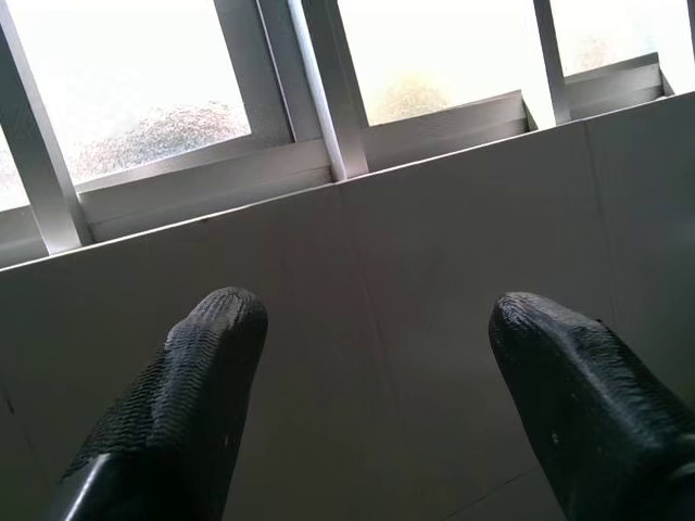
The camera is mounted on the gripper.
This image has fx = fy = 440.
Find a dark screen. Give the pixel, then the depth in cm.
dark screen not found
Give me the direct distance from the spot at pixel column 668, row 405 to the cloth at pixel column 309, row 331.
not in the image
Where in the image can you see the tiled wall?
column 434, row 240
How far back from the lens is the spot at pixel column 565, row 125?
31.4cm
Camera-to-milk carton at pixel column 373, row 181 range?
not in this picture
